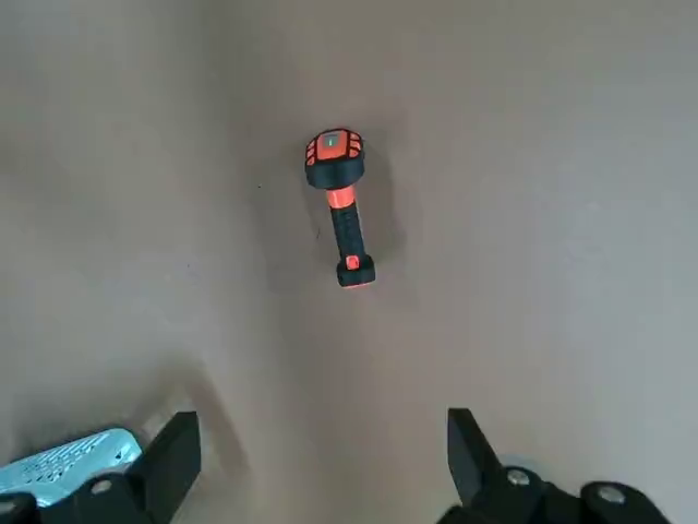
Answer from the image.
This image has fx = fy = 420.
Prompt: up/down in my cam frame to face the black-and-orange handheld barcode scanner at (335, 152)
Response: up

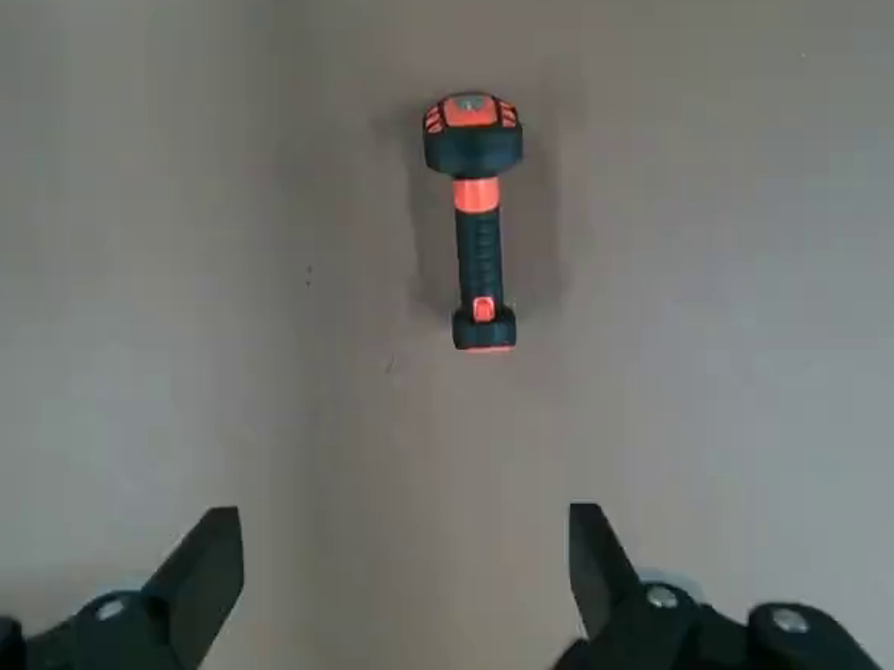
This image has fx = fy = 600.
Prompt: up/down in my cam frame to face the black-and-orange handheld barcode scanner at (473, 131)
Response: up

